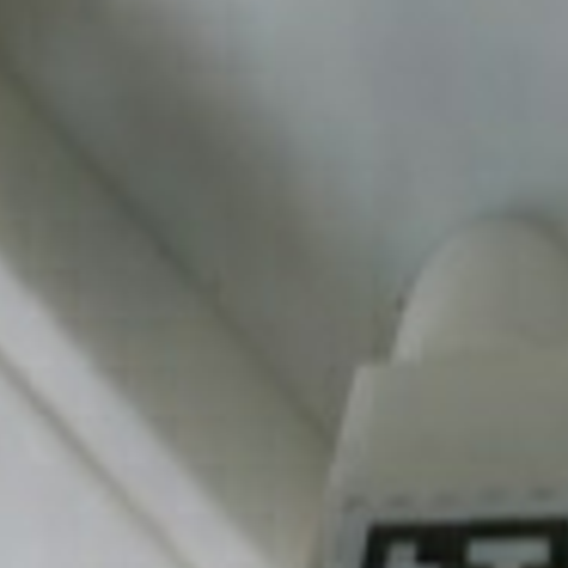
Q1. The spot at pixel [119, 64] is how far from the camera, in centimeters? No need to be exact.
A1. It's about 14 centimeters away.

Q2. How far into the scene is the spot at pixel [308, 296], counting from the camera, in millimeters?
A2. The camera is 140 millimeters from the spot at pixel [308, 296].

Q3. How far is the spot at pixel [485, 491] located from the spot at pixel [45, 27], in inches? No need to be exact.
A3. That's roughly 3 inches.

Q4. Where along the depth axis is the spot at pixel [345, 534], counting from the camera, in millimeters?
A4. Around 92 millimeters.

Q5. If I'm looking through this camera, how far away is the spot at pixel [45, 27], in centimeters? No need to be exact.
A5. About 14 centimeters.

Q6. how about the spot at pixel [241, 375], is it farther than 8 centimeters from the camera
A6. Yes

